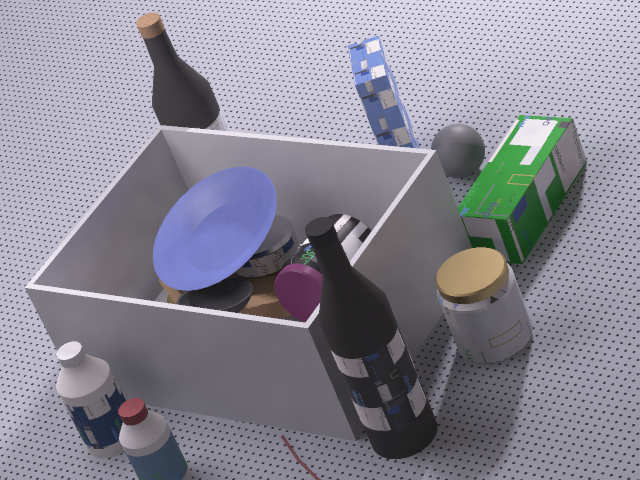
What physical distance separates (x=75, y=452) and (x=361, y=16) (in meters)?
0.841

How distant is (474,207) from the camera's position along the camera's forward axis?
2.879 metres

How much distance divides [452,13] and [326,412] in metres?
0.809

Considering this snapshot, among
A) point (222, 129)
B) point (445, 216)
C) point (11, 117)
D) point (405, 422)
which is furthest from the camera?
point (11, 117)

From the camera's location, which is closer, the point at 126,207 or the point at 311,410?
the point at 311,410

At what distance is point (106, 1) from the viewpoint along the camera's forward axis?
3.671 m

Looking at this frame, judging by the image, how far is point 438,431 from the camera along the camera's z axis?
2.705 m

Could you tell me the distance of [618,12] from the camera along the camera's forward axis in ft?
10.561

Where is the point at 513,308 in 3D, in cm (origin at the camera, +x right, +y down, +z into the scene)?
(21.3, 7.5, 273.0)

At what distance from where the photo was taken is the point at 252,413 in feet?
9.193

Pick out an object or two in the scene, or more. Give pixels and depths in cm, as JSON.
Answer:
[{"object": "box", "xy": [523, 185], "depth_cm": 288.1}, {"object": "jar", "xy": [483, 305], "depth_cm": 270.7}]

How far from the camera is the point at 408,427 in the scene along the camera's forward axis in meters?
2.666

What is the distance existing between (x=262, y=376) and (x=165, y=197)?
390mm

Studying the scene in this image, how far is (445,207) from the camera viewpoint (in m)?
2.841

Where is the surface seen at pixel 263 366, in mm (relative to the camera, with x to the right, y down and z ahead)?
(-62, 139, 2727)

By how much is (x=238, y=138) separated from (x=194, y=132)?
0.214 feet

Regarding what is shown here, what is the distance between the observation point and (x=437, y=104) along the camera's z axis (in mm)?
3189

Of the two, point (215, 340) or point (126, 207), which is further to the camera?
point (126, 207)
